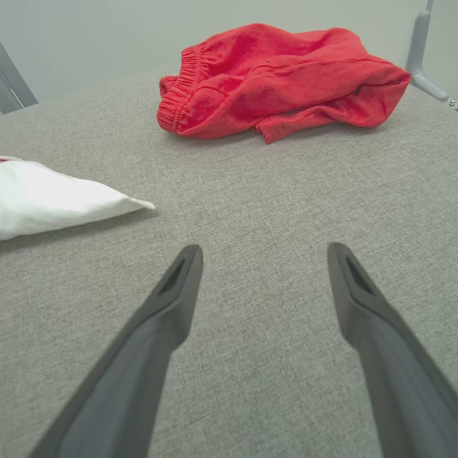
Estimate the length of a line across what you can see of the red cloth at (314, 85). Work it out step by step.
Real span ≈ 20.8 cm
Edges: (162, 78), (404, 90)
Apparent span = sqrt((404 - 162)^2 + (90 - 78)^2) = 242 px
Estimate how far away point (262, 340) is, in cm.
15.7
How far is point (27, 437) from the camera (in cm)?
13.8
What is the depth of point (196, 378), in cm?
14.8
